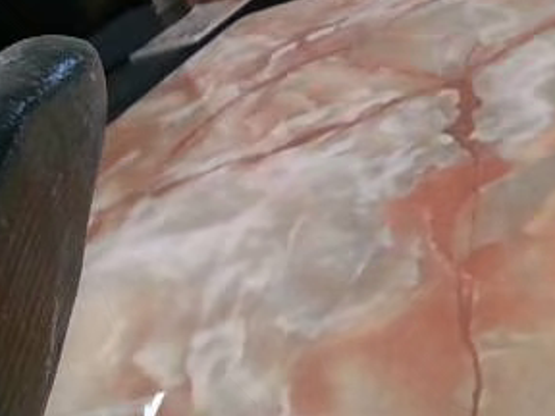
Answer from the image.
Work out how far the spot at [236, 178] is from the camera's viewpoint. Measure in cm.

46.6 cm or so.

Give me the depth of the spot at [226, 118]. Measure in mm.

It's 570 mm away.

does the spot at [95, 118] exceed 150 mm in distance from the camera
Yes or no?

no

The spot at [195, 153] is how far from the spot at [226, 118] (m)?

Roughly 0.050 m in a straight line.

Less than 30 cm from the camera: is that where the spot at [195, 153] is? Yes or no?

no

